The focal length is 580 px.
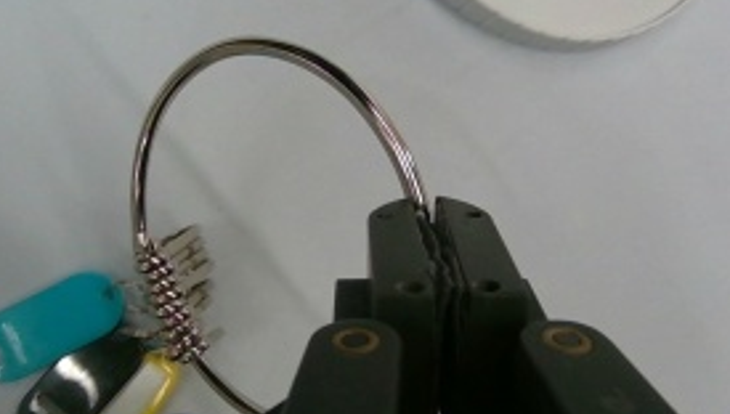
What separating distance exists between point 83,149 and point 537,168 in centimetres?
16.7

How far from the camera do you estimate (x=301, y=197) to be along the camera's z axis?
0.206 meters

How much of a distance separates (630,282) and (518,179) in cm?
7.1

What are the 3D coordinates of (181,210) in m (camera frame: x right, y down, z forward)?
(-0.062, 0.001, 0.195)

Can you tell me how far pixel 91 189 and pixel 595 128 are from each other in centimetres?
19.4

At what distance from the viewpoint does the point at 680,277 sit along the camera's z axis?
10.04 inches

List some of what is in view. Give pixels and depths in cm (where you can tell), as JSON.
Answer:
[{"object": "ring", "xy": [266, 203]}, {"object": "teal tag", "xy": [46, 322], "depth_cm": 17.5}]

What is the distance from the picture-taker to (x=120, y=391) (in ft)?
0.622

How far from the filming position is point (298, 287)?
0.207 metres

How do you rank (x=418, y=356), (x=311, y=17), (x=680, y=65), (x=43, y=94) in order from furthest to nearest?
(x=680, y=65) > (x=311, y=17) > (x=43, y=94) > (x=418, y=356)

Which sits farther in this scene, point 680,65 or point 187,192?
point 680,65

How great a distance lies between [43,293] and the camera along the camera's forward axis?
17.6 cm

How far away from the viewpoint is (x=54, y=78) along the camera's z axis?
183mm

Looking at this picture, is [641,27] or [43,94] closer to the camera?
[43,94]

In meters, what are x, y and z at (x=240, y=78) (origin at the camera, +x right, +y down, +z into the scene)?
(-0.043, -0.044, 0.199)

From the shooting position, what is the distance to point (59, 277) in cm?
18.5

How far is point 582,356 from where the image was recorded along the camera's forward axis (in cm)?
6.9

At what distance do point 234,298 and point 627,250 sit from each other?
166 mm
